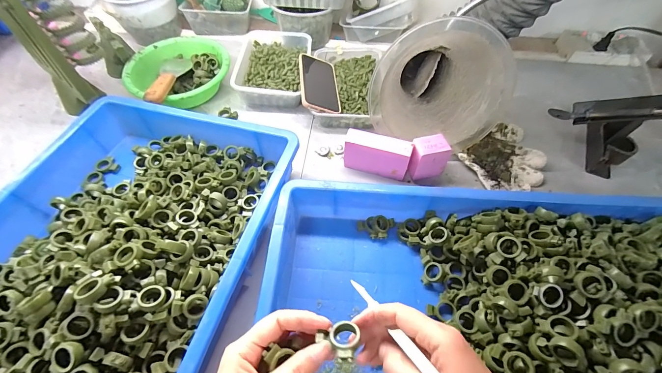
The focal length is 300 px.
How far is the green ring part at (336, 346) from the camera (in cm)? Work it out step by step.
Edges: (315, 341), (359, 341)
True size ≈ 3.8 cm
Size in pixels = 359 - 315 = 44 px
Distance = focal length · true size / size in pixels = 300 · 3.8 / 44 = 25.9 cm
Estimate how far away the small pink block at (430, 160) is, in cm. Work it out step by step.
Edges: (430, 135), (430, 178)
True size ≈ 7.2 cm
Size in pixels = 178 - 135 = 43 px
Distance = focal length · true size / size in pixels = 300 · 7.2 / 43 = 50.2 cm
